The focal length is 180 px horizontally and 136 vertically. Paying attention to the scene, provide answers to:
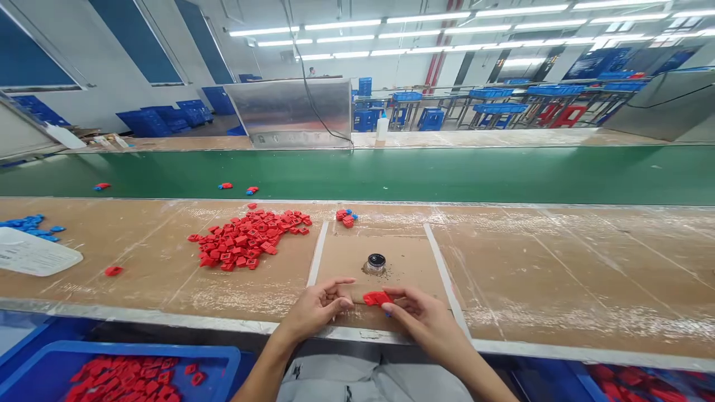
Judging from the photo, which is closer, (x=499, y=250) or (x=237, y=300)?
(x=237, y=300)

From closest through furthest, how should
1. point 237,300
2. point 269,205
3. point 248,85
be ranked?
point 237,300 < point 269,205 < point 248,85

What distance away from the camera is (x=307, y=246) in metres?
0.425

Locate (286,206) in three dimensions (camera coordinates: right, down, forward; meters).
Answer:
(-0.232, 0.025, 0.557)

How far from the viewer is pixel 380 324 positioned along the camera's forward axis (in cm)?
29.4

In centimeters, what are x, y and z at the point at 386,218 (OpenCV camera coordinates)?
(7.8, 6.6, 52.0)

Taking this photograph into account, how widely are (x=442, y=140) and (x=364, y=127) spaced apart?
2.900m

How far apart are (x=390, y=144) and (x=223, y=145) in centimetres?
110.0

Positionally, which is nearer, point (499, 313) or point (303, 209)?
point (499, 313)

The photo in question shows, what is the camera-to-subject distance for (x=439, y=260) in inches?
16.14

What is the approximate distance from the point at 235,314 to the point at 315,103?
1.055 m

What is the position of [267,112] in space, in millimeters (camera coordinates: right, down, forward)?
(-472, -606, 892)

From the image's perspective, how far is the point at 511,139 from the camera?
46.73 inches

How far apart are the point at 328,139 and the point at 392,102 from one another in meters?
3.167

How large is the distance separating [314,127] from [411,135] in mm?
688

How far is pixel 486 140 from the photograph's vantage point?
116.5cm

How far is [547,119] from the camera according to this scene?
14.396 ft

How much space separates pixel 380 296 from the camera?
11.34 inches

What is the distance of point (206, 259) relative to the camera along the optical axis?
1.155 ft

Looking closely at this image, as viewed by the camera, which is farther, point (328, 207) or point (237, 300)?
point (328, 207)

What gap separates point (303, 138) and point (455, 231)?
95.3cm

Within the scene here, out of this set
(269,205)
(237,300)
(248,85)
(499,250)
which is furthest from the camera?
(248,85)

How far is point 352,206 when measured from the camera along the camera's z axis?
0.568m
